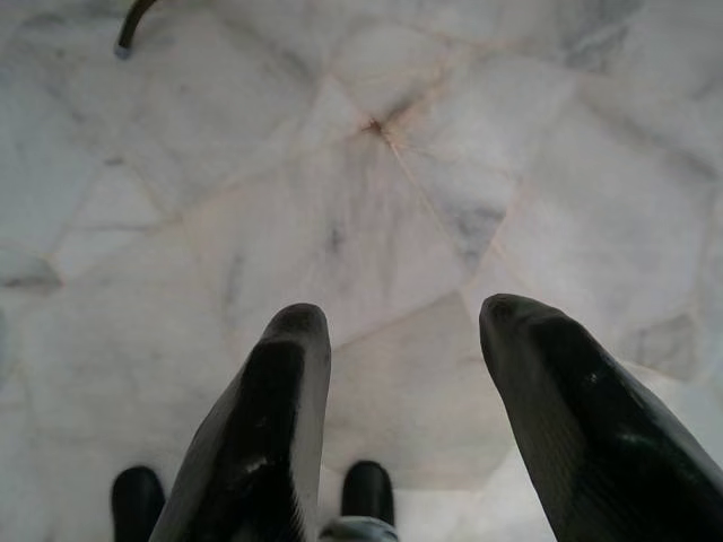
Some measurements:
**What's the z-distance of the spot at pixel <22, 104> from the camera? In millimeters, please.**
870

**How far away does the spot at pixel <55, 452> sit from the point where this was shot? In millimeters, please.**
662

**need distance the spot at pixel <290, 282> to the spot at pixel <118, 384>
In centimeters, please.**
29.8

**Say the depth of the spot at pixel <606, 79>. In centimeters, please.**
80.9

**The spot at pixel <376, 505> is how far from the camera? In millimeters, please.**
581

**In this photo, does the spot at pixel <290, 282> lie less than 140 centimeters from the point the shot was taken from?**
yes

